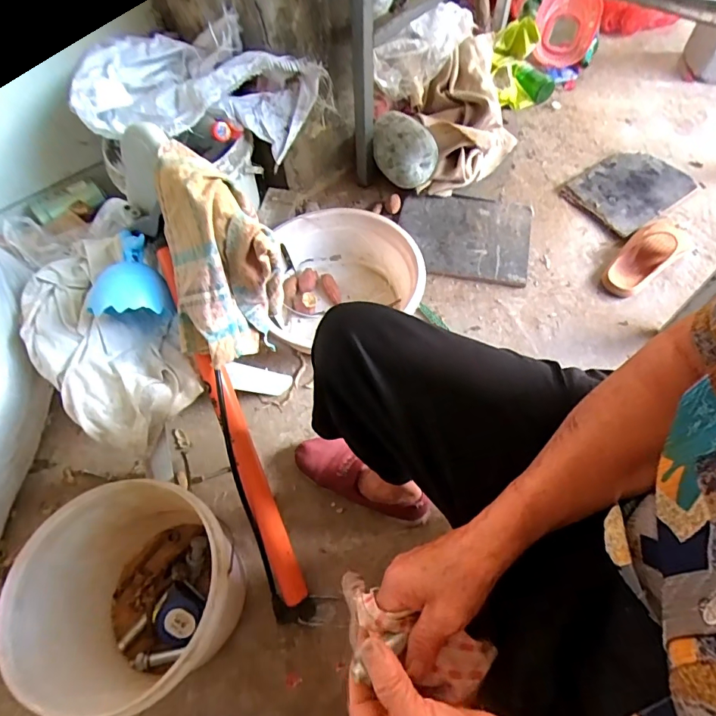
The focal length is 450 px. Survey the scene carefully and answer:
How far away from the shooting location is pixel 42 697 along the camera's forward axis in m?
0.473

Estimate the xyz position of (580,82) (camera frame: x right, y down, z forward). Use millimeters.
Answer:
(668, -825, 1324)

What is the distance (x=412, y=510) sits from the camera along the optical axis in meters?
0.692

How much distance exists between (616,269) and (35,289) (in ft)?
3.517

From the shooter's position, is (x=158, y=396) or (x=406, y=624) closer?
(x=406, y=624)

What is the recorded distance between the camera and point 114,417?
58.5cm

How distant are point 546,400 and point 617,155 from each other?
1.088 meters

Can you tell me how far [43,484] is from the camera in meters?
0.765

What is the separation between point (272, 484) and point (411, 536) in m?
0.245

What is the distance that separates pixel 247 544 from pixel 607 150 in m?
1.268

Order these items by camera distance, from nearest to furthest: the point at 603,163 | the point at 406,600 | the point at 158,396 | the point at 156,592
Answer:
the point at 406,600, the point at 158,396, the point at 156,592, the point at 603,163

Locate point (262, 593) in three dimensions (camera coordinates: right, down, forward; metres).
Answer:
(-0.148, 0.363, 0.699)

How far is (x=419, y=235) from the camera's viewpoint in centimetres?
102.6

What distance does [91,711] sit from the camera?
1.531 ft

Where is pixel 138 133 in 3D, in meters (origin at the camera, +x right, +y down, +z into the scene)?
(-0.286, -0.292, 0.576)

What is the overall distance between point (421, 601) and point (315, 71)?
2.679 feet

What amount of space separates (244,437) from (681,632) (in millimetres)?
516

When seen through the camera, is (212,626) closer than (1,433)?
Yes

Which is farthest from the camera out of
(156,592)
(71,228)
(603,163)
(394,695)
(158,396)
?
(603,163)

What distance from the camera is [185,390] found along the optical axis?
1.999 feet

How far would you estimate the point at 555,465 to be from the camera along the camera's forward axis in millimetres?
327

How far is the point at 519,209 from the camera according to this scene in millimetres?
1062
